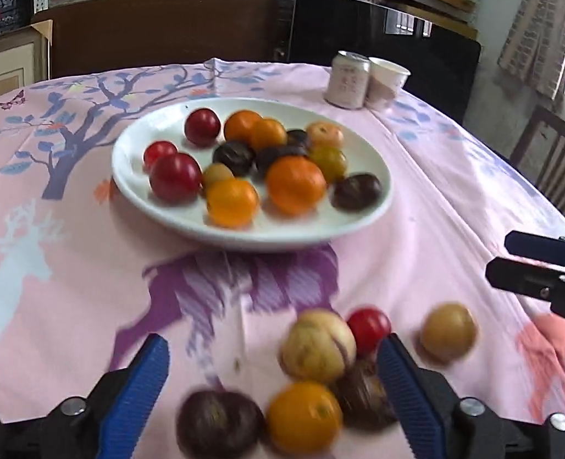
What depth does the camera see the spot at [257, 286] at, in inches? 8.8 inches.
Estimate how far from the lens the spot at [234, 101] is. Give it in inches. 15.3 inches.
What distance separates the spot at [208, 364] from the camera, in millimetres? 175 millimetres.
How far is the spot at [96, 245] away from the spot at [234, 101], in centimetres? 24.7 centimetres.
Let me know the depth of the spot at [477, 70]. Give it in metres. 1.396 metres.
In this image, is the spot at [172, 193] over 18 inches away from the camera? No.
